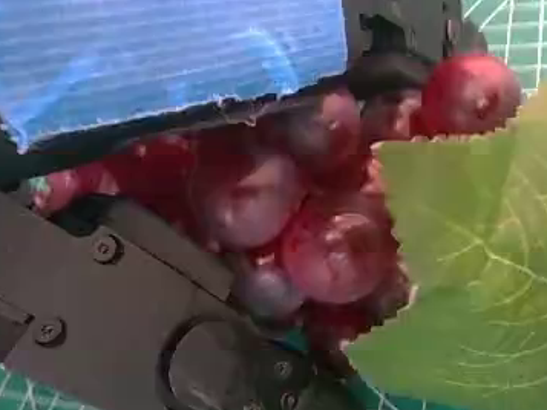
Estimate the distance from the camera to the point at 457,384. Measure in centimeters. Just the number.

10.2

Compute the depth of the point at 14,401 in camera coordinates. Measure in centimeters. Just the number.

18.2

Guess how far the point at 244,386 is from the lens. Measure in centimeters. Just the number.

9.8

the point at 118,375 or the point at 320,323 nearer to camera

point at 118,375

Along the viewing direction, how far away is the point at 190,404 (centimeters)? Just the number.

9.4

